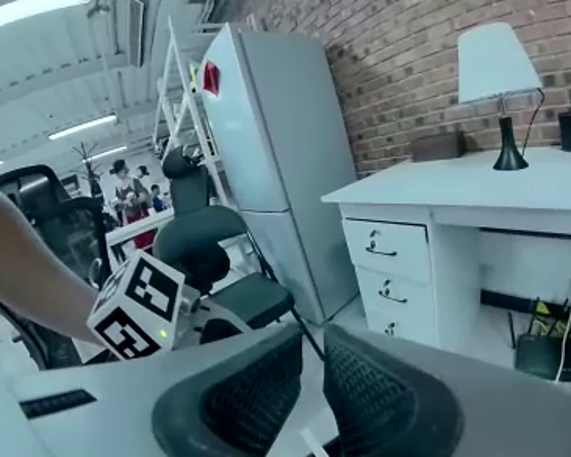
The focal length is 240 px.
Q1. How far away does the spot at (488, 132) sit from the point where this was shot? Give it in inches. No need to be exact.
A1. 27 inches

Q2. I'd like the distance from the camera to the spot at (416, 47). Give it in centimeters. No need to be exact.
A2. 76 centimeters

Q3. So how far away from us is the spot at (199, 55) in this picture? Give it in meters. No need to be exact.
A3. 1.45 meters

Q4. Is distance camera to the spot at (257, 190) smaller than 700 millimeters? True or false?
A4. False

